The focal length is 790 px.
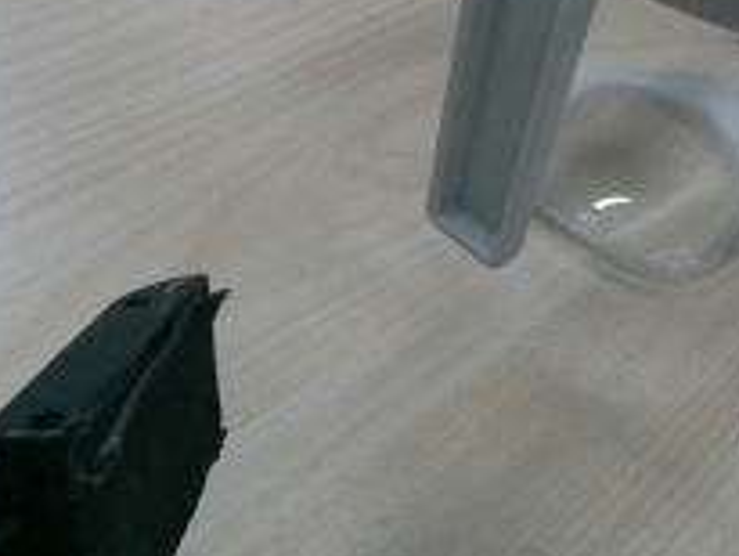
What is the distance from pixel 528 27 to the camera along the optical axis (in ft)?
0.41

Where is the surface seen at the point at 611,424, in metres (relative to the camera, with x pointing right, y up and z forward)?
(0.050, -0.030, 0.158)

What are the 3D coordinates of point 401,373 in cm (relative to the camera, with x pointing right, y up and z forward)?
(0.7, -2.0, 16.6)

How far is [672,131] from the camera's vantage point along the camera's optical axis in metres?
0.22

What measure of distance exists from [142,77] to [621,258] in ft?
0.48

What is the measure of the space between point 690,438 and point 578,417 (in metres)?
0.02

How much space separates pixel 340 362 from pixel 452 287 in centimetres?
3.3

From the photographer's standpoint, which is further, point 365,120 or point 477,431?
point 365,120

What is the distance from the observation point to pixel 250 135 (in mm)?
215

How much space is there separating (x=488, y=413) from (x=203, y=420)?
79 mm

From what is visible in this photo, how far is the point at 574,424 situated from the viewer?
0.16m

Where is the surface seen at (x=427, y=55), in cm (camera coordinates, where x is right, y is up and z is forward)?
(1.8, 6.9, 24.3)

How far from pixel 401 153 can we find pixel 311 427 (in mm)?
87

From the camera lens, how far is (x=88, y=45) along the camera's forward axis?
24.1 cm

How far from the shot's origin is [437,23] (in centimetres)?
25.5

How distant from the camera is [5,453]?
66 mm

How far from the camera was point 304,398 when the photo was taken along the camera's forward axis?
0.530ft

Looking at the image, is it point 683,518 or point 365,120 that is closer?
point 683,518

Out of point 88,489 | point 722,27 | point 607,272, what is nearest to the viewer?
point 88,489

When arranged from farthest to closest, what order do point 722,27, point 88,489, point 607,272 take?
point 607,272, point 722,27, point 88,489

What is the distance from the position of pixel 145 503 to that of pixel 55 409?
0.58 inches

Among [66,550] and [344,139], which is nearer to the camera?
[66,550]

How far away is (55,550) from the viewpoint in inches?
2.67
